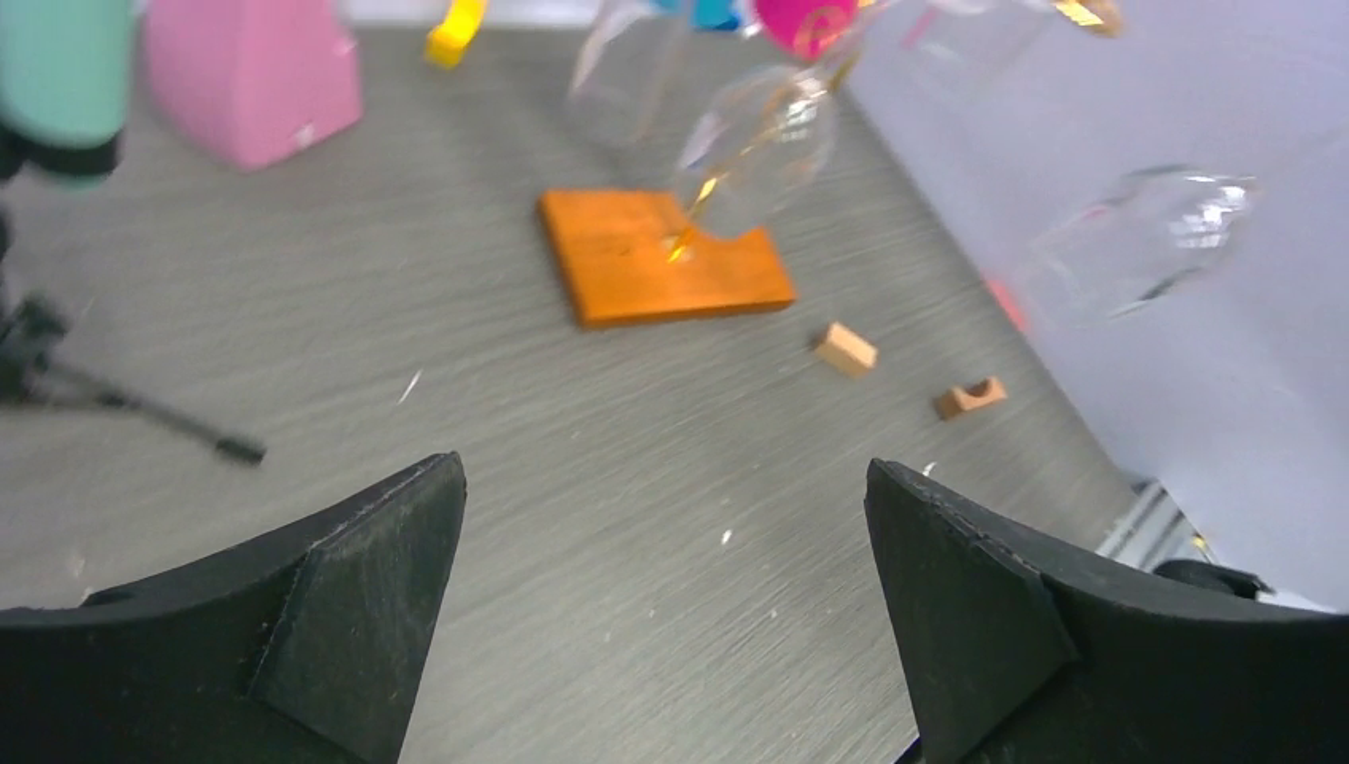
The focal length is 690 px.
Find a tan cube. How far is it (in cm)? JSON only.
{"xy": [850, 354], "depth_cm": 61.6}
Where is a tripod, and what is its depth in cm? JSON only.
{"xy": [35, 327], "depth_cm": 30.8}
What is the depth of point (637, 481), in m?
0.486
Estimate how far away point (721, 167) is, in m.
0.374
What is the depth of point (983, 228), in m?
0.836
